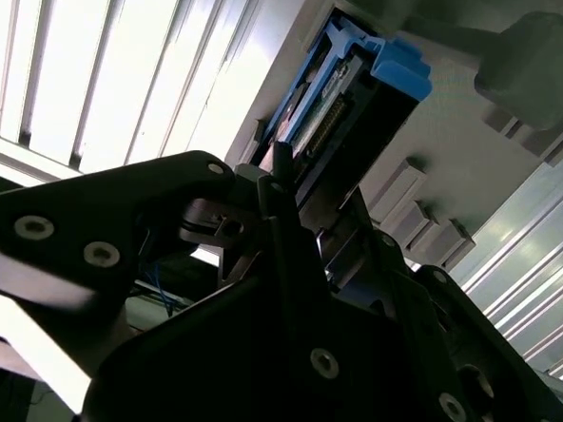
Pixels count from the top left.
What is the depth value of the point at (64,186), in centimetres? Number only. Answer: 8
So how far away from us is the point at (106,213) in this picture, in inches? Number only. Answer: 3
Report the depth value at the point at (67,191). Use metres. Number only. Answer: 0.08
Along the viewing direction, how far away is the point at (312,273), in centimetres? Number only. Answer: 9
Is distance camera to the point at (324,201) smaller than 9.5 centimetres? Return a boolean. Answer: False
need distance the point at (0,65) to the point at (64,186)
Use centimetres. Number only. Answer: 26
